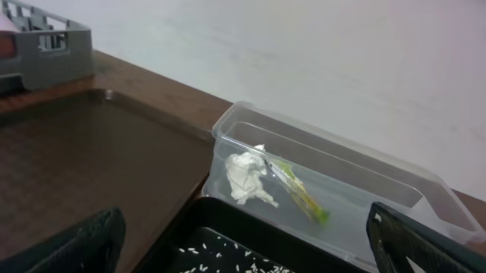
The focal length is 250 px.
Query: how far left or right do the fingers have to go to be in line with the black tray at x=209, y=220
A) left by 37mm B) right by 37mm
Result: A)
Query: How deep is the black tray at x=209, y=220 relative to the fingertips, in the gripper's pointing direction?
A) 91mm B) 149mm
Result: B)
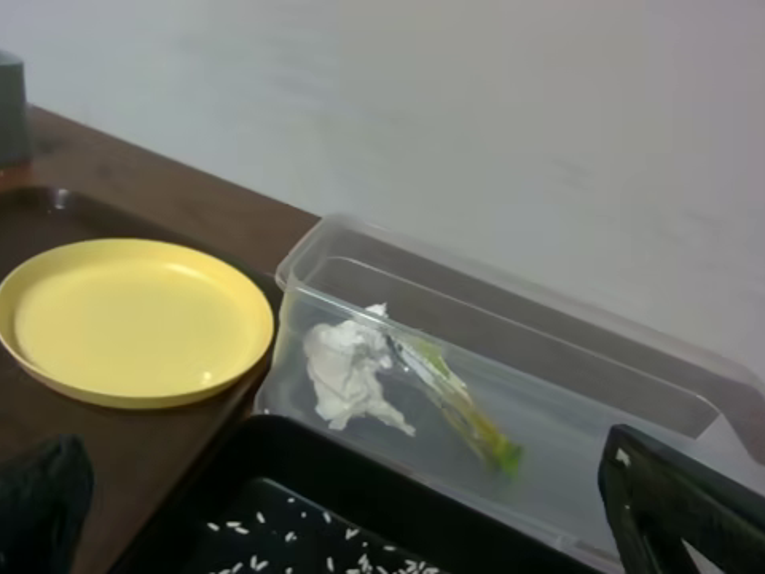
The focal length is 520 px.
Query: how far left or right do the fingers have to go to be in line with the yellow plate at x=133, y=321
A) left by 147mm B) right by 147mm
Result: A)
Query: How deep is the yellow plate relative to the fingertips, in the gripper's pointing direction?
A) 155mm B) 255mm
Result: B)
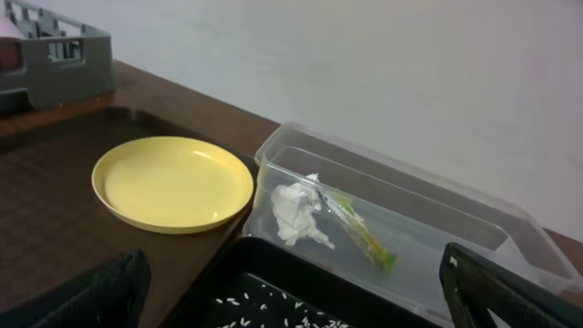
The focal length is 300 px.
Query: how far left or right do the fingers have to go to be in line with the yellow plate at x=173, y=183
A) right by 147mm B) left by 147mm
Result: B)
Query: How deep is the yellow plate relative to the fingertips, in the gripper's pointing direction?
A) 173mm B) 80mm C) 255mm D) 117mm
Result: C)
